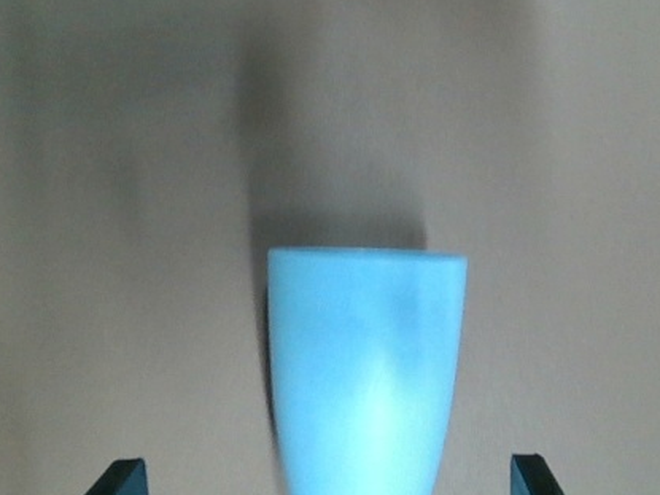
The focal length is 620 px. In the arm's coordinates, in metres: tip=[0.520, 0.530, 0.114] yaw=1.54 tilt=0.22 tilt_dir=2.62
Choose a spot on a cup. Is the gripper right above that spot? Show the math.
Cup: pixel (369, 385)
Where the gripper would land: (322, 423)
Error right in the image ~ 0.016 m
Error up in the image ~ 0.014 m
Image right, in the arm's axes = (cos(yaw), sin(yaw)) = (cos(1.54), sin(1.54)) = (0.031, 1.000)
Image up, in the arm's axes = (-sin(yaw), cos(yaw)) = (-1.000, 0.031)
Move = error right * image right + error up * image up = 0.016 * (0.031, 1.000) + 0.014 * (-1.000, 0.031) = (-0.014, 0.016) m
Goal = tip + move = (0.520, 0.530) + (-0.014, 0.016) = (0.506, 0.546) m
Distance to move = sqrt((-0.014)**2 + 0.016**2) = 0.021 m
Lined up (within 0.02 m)? 0.021 >= 0.02, so no
